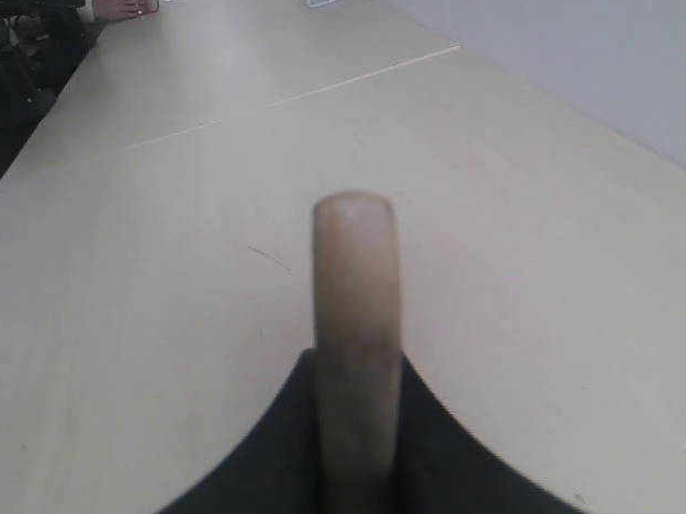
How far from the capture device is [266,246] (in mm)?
484

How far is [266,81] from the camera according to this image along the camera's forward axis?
0.847 meters

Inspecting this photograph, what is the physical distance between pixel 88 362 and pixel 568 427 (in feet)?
1.103

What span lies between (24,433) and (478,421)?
30.0 centimetres

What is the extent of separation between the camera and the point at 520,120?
0.557 m

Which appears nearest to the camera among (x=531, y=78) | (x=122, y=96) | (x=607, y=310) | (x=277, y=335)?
(x=607, y=310)

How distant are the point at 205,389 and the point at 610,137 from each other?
0.408 meters

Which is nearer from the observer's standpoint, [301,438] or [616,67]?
[301,438]

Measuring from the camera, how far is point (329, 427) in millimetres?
82

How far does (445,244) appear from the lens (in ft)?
1.398

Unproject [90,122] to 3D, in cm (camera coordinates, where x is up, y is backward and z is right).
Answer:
(22.2, -88.7, -41.4)

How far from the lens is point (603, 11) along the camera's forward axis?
456 millimetres

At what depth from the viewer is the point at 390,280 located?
74 mm

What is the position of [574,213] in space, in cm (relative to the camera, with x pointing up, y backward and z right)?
(3.4, -42.1, 17.9)

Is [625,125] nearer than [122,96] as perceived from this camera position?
Yes

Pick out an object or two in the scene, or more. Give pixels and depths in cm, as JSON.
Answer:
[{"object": "handle", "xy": [353, 326], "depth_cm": 7.4}]

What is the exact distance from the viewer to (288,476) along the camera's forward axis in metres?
0.073

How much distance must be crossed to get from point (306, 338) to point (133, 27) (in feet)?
4.556
